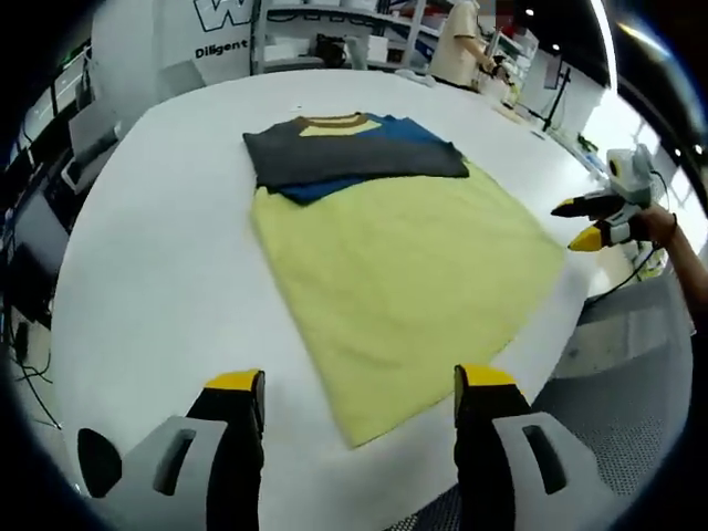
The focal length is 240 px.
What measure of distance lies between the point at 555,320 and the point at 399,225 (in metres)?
0.21

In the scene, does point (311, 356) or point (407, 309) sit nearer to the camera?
point (311, 356)

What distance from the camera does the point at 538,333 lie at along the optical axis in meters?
0.18

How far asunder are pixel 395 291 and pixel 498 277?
0.382 feet

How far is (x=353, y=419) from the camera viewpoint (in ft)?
0.41

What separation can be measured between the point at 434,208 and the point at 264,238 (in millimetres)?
182

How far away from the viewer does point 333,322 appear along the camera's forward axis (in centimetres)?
16.1

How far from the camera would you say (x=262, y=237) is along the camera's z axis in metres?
0.19

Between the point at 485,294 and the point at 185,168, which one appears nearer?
the point at 485,294

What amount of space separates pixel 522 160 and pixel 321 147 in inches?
20.45

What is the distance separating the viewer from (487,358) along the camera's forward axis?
0.16m

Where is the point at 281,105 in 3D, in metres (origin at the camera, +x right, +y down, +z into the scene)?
(-0.168, -0.346, 0.401)

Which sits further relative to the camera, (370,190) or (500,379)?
(370,190)

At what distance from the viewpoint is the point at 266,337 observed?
5.78 inches

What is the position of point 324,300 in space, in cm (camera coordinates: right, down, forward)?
(-2.5, 2.5, 16.9)

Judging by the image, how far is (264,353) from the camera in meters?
0.14

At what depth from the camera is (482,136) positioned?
1.578 ft
